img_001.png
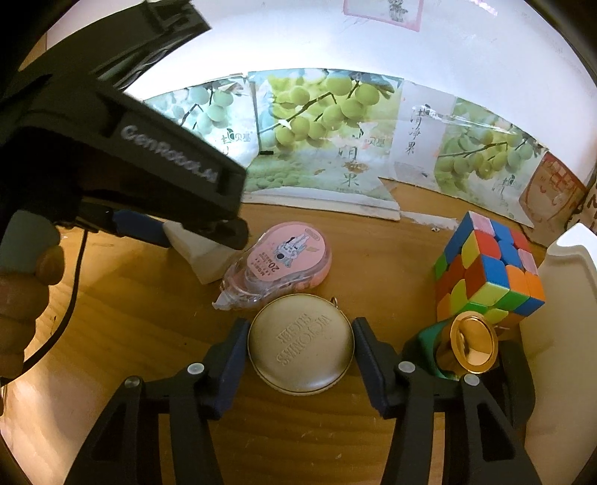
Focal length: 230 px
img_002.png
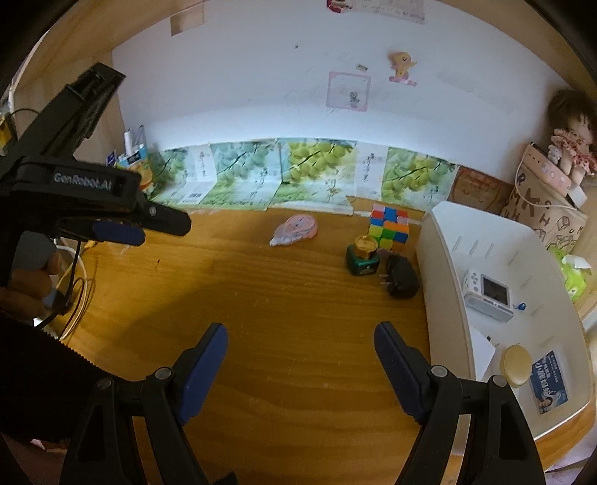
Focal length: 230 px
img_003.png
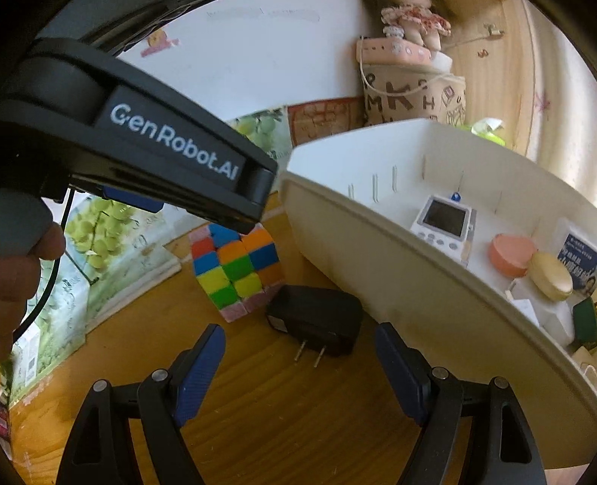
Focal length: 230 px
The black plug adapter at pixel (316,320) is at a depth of 0.13 m.
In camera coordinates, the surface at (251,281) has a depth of 0.15 m.
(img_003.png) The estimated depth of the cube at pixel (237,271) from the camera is 0.14 m.
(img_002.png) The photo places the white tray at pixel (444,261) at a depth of 0.21 m.
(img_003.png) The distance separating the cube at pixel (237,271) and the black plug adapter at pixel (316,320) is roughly 0.06 m.
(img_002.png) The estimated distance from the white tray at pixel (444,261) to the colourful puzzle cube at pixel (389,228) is 0.09 m.
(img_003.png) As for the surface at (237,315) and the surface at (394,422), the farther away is the surface at (237,315).
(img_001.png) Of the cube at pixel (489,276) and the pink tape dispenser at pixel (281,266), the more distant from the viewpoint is the pink tape dispenser.
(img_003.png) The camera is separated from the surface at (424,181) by 0.29 m.
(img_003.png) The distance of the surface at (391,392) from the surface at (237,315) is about 0.12 m.
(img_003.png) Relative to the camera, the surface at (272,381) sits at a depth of 0.13 m.
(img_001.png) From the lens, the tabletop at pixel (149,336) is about 0.12 m away.
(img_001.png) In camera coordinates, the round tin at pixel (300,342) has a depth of 0.10 m.
